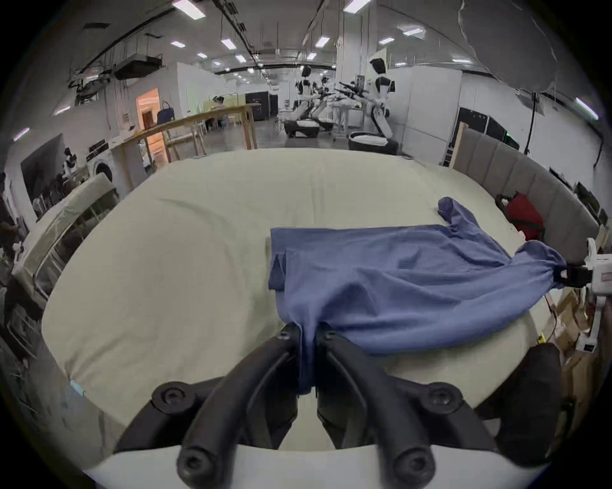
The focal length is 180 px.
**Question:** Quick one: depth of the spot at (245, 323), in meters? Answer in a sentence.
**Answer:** The estimated depth of the spot at (245, 323) from the camera is 0.226 m.

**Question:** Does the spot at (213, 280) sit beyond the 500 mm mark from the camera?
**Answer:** No.

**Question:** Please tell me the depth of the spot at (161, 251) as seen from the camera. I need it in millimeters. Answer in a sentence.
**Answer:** The distance from the camera to the spot at (161, 251) is 319 mm.

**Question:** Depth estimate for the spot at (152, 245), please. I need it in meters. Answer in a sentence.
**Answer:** Relative to the camera, the spot at (152, 245) sits at a depth of 0.333 m.

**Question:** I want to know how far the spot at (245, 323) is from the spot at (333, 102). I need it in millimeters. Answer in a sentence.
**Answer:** Taking depth into account, the spot at (245, 323) and the spot at (333, 102) are 4717 mm apart.

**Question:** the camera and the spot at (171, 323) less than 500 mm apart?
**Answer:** Yes.

